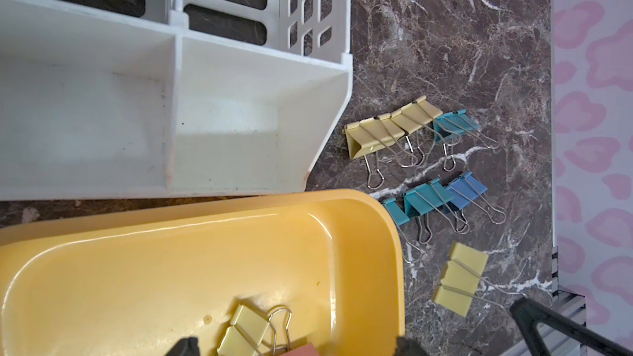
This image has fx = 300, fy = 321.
Suppose the arm on whichever side of the frame is closer handles the storage box near (89, 312). Is that the left-side arm? Answer: yes
Suppose someone pokes the white file organiser near (66, 105) so it slides left in the picture; does it go toward the centre or away from the centre of the frame? Answer: away from the centre
